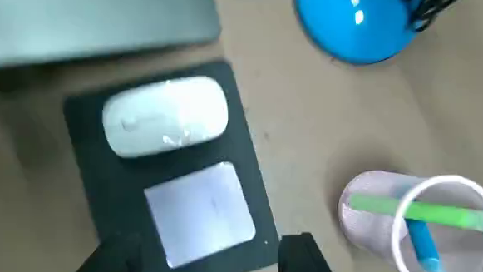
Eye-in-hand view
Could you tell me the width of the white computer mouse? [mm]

59 mm.

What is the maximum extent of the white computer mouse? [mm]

111 mm.

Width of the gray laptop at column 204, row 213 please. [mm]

88 mm.

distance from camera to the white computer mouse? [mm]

282 mm.

